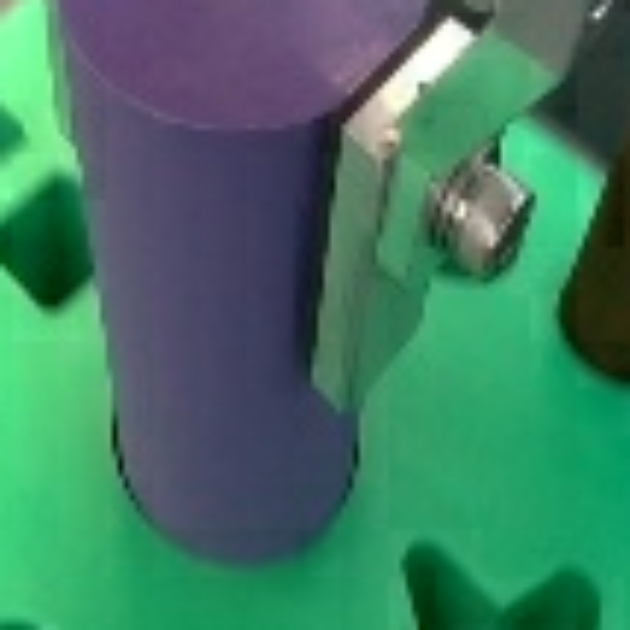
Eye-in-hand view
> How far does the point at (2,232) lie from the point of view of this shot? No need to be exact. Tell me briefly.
About 0.22 metres from the camera.
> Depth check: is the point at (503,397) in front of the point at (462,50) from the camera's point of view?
no
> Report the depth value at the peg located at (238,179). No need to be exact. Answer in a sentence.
I'd estimate 0.11 metres.
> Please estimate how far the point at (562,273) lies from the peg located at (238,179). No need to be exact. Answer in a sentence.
It's about 0.13 metres.
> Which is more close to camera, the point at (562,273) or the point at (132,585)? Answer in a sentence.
The point at (132,585) is the nearer one.
